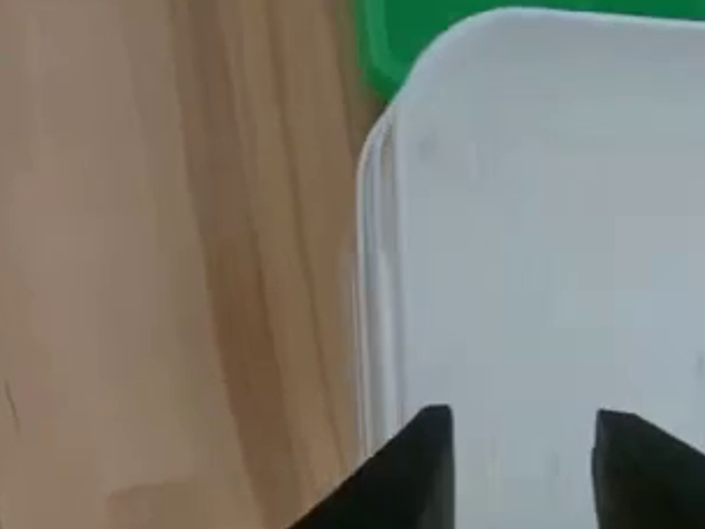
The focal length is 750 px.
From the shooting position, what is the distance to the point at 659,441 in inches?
3.44

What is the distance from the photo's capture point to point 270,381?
0.40m

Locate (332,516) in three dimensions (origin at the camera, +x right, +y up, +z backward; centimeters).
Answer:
(-0.2, -2.4, -7.1)

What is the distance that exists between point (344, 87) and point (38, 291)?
182 millimetres

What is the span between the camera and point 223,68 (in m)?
0.40

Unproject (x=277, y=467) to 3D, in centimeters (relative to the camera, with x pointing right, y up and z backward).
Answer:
(-3.8, -10.6, -39.6)

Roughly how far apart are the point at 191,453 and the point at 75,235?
4.73 inches

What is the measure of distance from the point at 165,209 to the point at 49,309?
0.07m

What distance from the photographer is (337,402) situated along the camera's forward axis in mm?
404

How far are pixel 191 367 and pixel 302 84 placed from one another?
0.16 metres

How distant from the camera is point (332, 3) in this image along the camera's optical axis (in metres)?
0.41

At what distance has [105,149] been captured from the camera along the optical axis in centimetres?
39.1

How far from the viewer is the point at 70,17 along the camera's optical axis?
0.39 m

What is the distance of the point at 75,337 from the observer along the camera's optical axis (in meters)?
0.38

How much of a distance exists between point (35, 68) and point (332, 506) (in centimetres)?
36.5

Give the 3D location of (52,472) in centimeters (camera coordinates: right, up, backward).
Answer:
(-14.1, -10.0, -37.8)

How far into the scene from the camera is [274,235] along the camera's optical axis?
402 mm
